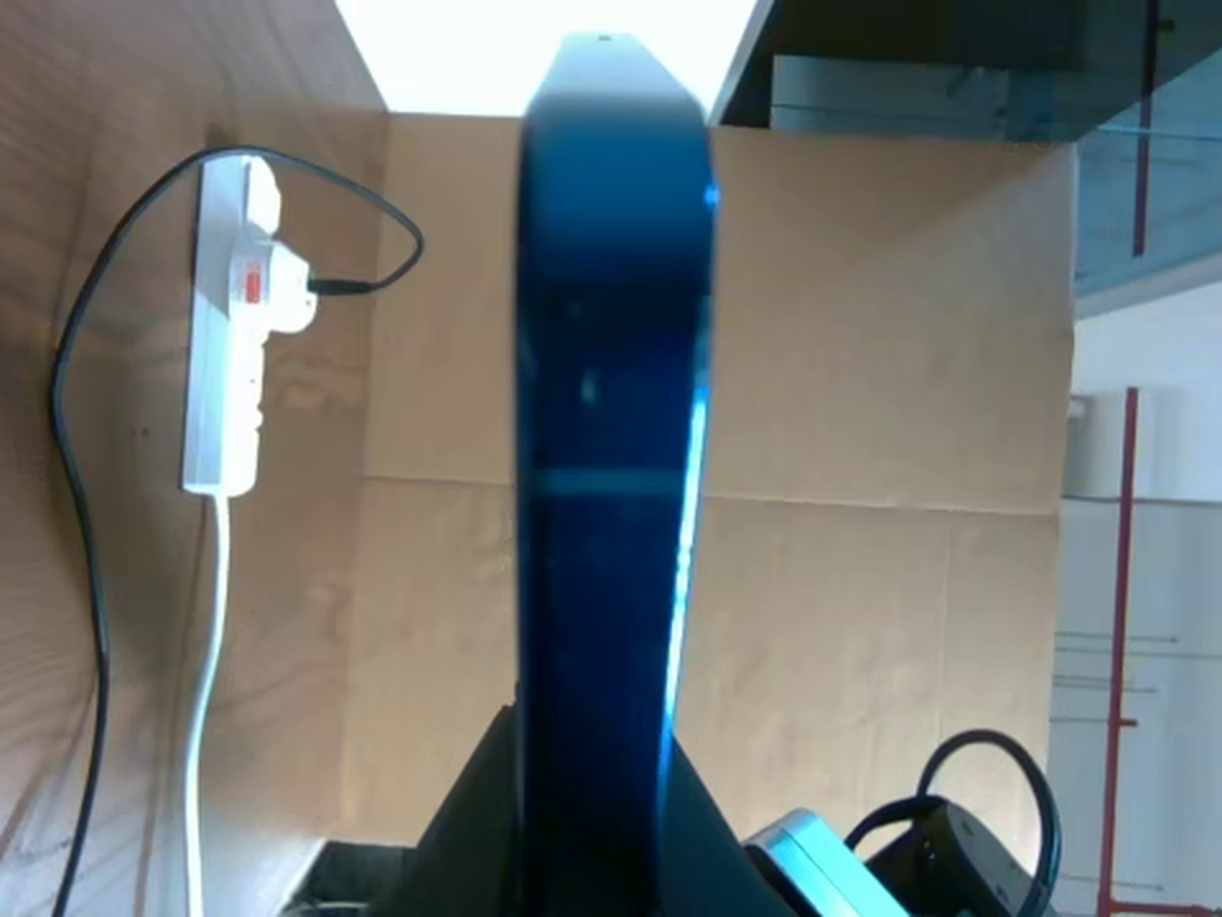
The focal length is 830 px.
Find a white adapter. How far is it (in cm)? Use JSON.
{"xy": [255, 301], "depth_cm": 46.7}
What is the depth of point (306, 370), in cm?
70.8
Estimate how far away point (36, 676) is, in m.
0.361
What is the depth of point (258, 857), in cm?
66.7
